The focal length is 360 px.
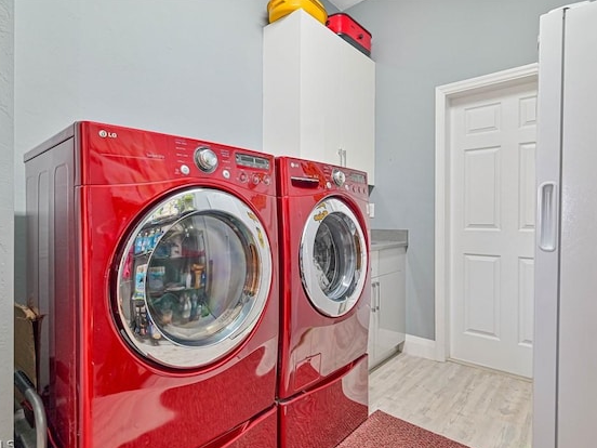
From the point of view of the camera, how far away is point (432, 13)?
8.83ft

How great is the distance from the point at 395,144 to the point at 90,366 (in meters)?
2.58

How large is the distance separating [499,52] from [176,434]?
2.77 metres

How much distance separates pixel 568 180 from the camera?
1.11m

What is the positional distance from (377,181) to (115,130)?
2.38 metres

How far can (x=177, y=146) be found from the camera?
98 centimetres

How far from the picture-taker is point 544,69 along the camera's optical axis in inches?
45.5

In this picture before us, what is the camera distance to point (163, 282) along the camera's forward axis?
1011 millimetres

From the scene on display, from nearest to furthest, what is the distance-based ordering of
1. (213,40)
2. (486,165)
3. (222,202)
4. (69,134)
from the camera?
(69,134)
(222,202)
(213,40)
(486,165)

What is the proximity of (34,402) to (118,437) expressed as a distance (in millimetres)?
285

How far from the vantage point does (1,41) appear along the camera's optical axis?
2.26ft

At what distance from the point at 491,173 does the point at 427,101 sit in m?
0.69

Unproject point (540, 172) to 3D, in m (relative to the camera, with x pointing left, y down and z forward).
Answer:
(-0.75, -0.16, 1.17)

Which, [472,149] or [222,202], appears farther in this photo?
[472,149]

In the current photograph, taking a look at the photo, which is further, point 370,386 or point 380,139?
point 380,139

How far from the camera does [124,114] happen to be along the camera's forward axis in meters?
1.67

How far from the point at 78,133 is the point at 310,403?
1213mm

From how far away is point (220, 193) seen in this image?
106cm

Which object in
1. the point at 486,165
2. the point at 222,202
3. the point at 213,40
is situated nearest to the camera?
the point at 222,202

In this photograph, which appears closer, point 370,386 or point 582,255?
point 582,255

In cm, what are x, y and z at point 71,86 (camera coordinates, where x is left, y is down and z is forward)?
(96, -58, 150)

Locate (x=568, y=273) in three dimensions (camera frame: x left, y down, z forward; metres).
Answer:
(-0.80, 0.15, 1.11)

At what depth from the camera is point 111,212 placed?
85cm
